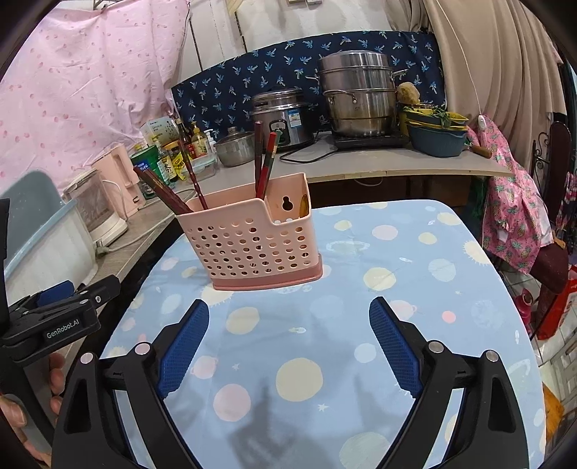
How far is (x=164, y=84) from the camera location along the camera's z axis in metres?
0.837

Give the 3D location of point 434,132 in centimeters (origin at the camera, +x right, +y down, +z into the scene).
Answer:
(44.1, -33.6, 51.6)

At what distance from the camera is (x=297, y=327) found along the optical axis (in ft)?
0.881

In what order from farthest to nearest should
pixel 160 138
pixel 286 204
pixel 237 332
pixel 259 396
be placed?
pixel 160 138
pixel 286 204
pixel 237 332
pixel 259 396

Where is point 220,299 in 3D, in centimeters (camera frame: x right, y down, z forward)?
(-11.2, 9.1, 33.7)

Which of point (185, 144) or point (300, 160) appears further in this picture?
point (185, 144)

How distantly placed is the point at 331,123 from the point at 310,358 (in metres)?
0.808

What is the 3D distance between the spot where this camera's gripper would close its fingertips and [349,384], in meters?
0.143

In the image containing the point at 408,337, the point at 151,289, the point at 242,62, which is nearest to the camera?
the point at 408,337

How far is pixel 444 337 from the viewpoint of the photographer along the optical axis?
0.199 meters

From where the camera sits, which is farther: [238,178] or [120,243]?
[238,178]

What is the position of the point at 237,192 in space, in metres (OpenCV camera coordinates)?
(-0.077, -0.073, 0.319)

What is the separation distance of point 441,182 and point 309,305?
0.651m

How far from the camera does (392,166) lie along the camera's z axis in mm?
552

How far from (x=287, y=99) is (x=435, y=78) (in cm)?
71.1

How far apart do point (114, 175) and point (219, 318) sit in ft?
2.026

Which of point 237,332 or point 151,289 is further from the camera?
point 151,289

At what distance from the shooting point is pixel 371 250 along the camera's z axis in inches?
13.79

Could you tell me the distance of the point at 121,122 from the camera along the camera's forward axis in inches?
26.40

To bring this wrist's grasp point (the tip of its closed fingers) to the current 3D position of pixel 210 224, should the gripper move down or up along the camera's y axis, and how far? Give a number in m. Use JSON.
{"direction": "up", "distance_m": 0.059}

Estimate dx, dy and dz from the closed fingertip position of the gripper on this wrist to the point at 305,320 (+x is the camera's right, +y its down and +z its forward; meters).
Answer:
(0.018, 0.063, 0.146)

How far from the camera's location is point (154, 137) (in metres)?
0.786

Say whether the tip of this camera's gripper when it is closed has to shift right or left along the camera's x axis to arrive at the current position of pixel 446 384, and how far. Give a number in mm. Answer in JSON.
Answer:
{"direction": "right", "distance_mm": 45}

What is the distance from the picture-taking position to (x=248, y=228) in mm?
279

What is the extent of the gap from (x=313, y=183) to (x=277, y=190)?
32.7cm

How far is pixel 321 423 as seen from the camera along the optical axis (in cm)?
16.6

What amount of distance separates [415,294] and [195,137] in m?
1.096
